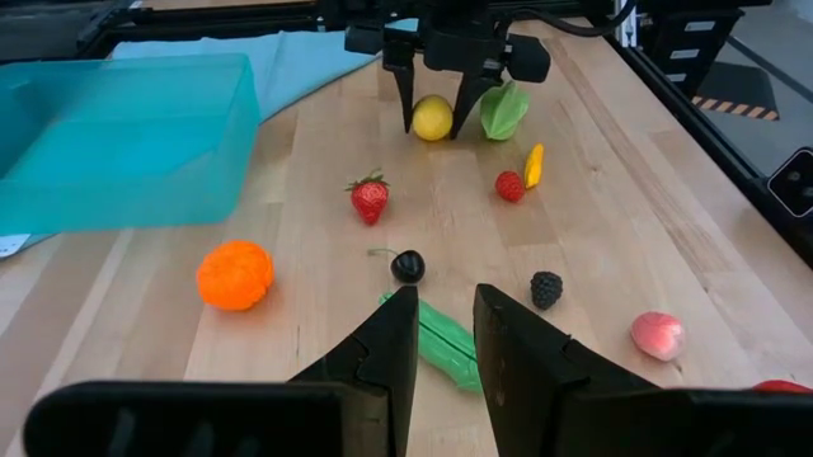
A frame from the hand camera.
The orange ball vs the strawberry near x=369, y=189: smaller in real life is the strawberry.
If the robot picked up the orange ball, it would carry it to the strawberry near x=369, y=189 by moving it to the right in the frame.
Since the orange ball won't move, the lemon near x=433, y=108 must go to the left in the image to meet it.
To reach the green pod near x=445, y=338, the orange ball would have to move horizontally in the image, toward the right.
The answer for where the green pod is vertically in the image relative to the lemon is down.
